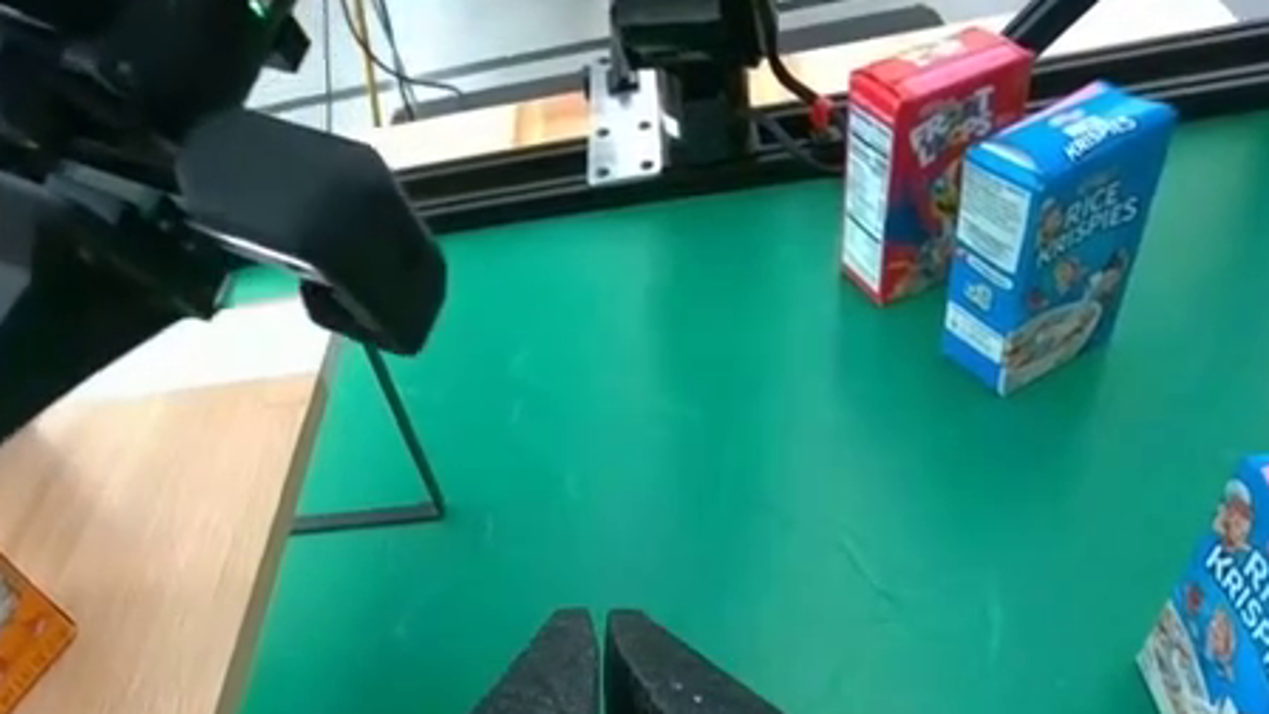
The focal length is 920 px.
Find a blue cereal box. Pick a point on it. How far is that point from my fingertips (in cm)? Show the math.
Where the fingertips would meet: pixel (600, 648), depth ≈ 11.0 cm
Blue cereal box: pixel (1057, 179), depth ≈ 36.8 cm
Forward = object depth - fingertip depth = 36.8 - 11.0 = 25.8 cm
Right of the fingertips ≈ 20.9 cm
Down from the fingertips ≈ -14.4 cm
Straight-line distance = √(forward² + right² + down²) = √(25.8² + 20.9² + (-14.4)²) = 36.2 cm
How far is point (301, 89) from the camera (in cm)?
296.9
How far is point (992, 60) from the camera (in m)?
0.428
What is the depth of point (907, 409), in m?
0.458
